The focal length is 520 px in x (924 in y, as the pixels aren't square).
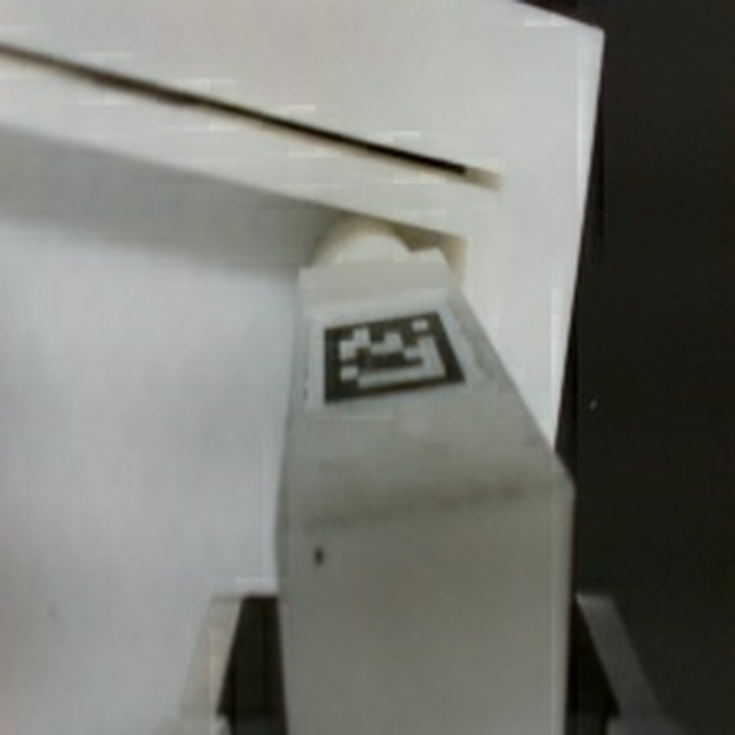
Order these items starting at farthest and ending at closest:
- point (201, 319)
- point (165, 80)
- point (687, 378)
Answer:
point (687, 378) > point (201, 319) > point (165, 80)

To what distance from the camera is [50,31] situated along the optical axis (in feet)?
0.329

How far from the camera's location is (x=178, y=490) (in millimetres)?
143

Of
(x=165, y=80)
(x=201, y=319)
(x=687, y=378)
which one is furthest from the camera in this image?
(x=687, y=378)

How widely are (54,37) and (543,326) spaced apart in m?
0.108

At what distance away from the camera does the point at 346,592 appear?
0.060 meters

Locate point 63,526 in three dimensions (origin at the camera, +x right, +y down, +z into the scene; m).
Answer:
(-0.083, 0.025, 0.141)

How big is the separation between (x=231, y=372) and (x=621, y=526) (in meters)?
0.122

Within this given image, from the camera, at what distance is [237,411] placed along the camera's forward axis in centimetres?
14.1

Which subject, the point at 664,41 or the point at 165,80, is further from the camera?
the point at 664,41

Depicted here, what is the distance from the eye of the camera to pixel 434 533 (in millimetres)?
61

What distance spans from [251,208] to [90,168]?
0.128ft

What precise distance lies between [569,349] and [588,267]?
0.014m

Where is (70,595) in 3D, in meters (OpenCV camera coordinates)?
(-0.083, 0.036, 0.144)

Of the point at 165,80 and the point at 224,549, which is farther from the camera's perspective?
the point at 224,549

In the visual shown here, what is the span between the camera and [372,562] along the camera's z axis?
0.060 metres

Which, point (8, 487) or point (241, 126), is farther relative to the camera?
point (8, 487)

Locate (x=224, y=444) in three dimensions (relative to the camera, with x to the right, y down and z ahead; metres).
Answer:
(-0.041, 0.013, 0.142)

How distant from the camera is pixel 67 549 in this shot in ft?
0.465

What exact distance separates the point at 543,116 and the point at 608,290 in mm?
53

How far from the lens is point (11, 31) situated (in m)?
0.100

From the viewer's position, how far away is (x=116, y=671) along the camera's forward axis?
0.487 ft

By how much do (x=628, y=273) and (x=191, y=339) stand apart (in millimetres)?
124
